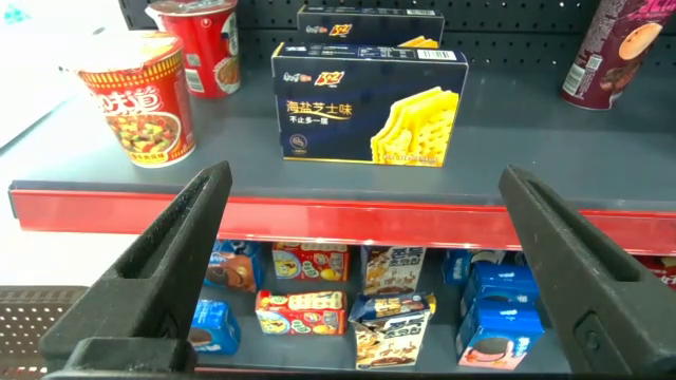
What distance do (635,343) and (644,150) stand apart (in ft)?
1.259

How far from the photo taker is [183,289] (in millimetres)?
85

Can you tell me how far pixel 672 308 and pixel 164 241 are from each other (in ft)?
0.380

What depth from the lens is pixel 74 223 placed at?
11.81 inches

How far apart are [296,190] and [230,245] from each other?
1.180 feet

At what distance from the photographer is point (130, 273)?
0.079 meters

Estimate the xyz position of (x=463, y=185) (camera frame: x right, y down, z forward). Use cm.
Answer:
(10.6, -0.7, 29.1)

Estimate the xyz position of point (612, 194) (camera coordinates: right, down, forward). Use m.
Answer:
(0.235, 0.001, 0.290)

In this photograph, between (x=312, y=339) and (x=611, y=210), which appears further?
(x=312, y=339)

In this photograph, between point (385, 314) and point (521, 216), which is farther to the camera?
point (385, 314)

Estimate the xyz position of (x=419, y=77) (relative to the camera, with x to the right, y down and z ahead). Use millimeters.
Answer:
(62, -87, 258)

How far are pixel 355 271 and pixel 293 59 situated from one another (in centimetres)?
47.8

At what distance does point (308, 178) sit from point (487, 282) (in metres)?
0.384

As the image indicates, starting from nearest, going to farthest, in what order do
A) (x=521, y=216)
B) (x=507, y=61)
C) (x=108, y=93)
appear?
(x=521, y=216) < (x=108, y=93) < (x=507, y=61)

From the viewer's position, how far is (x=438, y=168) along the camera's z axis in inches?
12.00

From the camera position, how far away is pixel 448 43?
1.497ft

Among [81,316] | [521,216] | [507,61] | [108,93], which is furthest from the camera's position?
[507,61]

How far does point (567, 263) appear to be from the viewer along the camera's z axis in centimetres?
9.0

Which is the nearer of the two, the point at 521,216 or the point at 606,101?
the point at 521,216

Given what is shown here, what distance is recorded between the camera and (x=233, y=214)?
11.14 inches

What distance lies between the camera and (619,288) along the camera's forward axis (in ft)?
0.251

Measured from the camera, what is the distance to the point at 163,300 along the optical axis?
0.245 ft

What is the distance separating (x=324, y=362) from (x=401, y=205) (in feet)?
1.267
